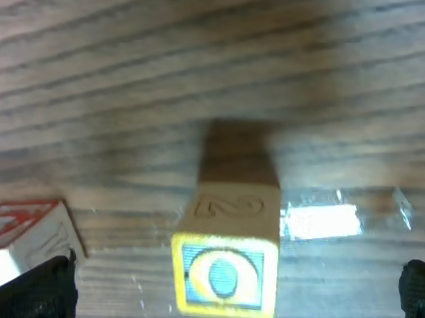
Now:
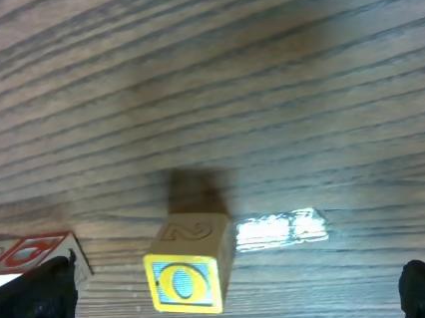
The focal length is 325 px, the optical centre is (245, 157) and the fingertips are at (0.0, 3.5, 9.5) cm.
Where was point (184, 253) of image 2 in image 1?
[229, 236]
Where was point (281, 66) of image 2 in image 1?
out of view
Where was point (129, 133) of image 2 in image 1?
[157, 62]
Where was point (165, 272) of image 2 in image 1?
[199, 260]
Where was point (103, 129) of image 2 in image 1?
[120, 55]
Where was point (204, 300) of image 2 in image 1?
[250, 301]
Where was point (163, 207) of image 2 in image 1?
[191, 174]
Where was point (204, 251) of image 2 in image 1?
[257, 234]
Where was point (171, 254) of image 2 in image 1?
[210, 236]
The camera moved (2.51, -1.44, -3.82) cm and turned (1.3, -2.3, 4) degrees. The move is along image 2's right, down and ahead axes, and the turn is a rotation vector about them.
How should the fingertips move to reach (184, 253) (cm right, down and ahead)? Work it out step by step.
Match in image 1: (229, 236)
Lens distortion: small
With the camera's turn undone = (229, 236) rotated by (-1.3, 2.3, -4) degrees = (248, 244)
Parallax in x = 248 - 184 = 64 px
Pixels from centre = 248 - 245 = 3 px
Depth = (focal length * move right - pixels from centre * move ahead) / parallax = (325 * 2.51 - 3 * (-3.82)) / 64 = (815.75 - (-11.46)) / 64 = 827.21 / 64 = 12.9 cm
Right of the camera = (x - centre x) * depth / focal length = (184 - 245) * 12.9 / 325 = -2.4 cm
Down from the camera = (y - centre y) * depth / focal length = (253 - 157) * 12.9 / 325 = 3.8 cm
From the fingertips = (right, down, depth) - fingertips = (-2.4, 3.8, 12.9) - (0.0, 3.5, 9.5) = (-2.4, 0.3, 3.4) cm
Between the fingers? no
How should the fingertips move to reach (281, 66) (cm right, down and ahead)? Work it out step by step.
Match in image 1: out of view, so can't triangulate
Estimated depth ≈ 12.1 cm
Right of the camera = (x - centre x) * depth / focal length = (281 - 245) * 12.1 / 325 = 1.3 cm
Down from the camera = (y - centre y) * depth / focal length = (66 - 157) * 12.1 / 325 = -3.4 cm
From the fingertips = (right, down, depth) - fingertips = (1.3, -3.4, 12.1) - (0.0, 3.5, 9.5) = (1.3, -6.9, 2.6) cm
Between the fingers? no
